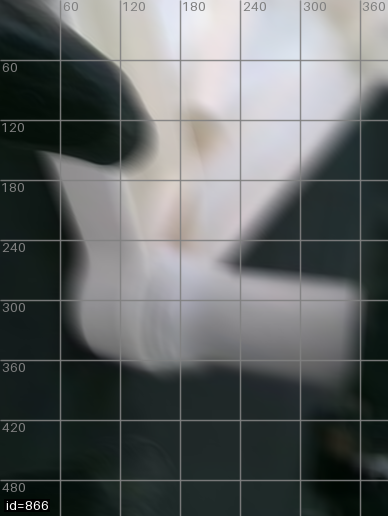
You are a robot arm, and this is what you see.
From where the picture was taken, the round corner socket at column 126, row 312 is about 203 millimetres away.
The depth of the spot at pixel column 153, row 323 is 201 millimetres.
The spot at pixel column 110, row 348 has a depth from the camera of 214 millimetres.
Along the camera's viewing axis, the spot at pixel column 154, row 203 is 231 millimetres out.
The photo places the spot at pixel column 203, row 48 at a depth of 269 millimetres.
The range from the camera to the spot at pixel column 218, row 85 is 260 millimetres.
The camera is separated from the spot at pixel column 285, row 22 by 360 millimetres.
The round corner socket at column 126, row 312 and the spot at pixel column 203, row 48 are 147 millimetres apart.
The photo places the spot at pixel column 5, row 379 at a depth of 199 millimetres.
